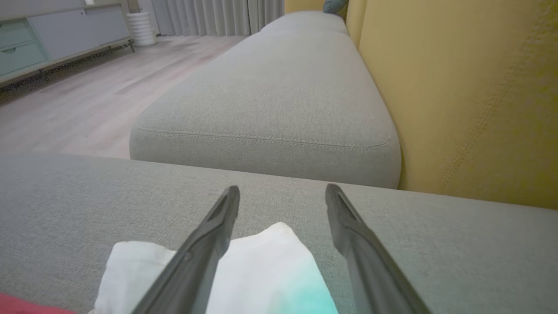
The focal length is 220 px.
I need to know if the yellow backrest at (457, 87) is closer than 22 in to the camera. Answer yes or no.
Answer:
yes
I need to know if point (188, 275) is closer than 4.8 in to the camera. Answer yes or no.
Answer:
yes
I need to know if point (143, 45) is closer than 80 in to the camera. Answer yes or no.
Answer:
no
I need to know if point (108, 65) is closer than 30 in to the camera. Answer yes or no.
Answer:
no
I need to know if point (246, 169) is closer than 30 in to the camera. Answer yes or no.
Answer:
yes
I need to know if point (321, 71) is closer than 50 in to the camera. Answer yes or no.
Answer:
yes
